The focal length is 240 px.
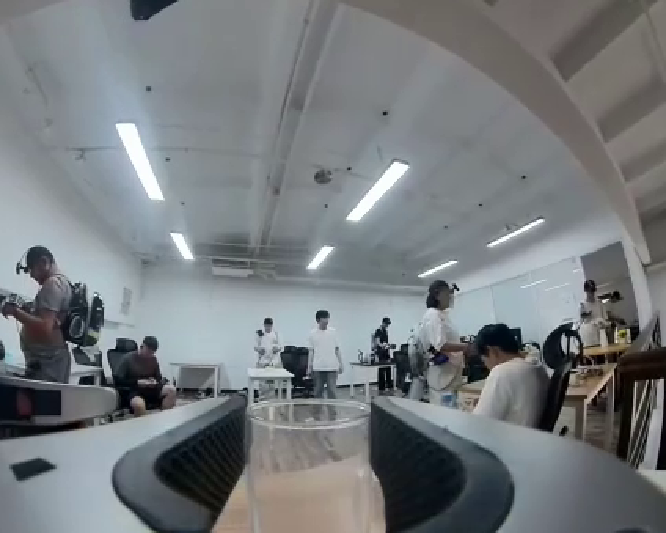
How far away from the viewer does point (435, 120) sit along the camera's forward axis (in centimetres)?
264.5

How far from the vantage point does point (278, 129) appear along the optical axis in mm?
2386

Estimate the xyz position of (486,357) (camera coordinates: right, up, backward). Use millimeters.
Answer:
(748, -425, -1010)

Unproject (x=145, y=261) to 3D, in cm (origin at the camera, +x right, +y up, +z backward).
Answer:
(-446.0, 17.7, -469.2)

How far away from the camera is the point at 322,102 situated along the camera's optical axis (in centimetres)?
236.5

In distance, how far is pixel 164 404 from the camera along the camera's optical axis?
2.071m

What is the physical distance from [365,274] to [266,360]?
3414 millimetres

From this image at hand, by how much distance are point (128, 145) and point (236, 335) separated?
4433 mm

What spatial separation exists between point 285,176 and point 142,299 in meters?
4.320

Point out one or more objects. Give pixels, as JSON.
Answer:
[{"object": "clear glass", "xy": [310, 513]}]

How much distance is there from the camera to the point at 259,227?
4.407 meters

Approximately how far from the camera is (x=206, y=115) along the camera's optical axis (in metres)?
2.118

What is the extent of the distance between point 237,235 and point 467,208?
470.9 centimetres

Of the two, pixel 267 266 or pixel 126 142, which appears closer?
pixel 126 142

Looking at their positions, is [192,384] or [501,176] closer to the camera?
[501,176]

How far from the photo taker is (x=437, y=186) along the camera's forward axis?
390.0cm

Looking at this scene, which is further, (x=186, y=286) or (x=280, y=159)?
(x=186, y=286)

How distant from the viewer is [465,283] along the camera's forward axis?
572.8 cm
